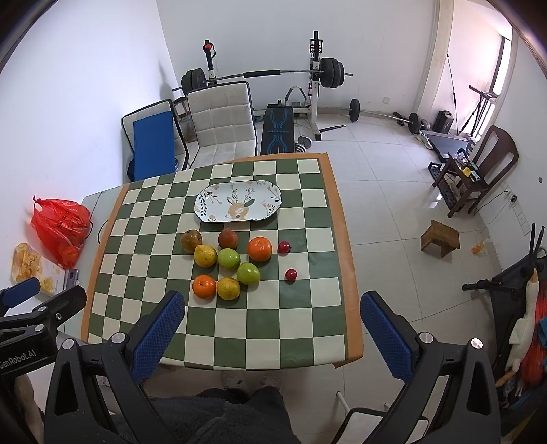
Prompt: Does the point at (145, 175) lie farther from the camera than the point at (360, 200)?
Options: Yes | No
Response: No

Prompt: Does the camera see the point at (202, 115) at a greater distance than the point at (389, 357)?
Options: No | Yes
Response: Yes

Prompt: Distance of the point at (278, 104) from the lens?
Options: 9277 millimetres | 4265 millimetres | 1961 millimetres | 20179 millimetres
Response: 1961 millimetres

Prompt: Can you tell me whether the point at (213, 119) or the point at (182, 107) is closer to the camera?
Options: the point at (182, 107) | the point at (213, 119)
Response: the point at (213, 119)

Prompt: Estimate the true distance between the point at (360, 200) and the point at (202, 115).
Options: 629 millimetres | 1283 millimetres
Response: 1283 millimetres

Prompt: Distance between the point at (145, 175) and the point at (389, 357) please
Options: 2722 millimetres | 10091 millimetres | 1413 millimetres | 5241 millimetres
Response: 1413 millimetres

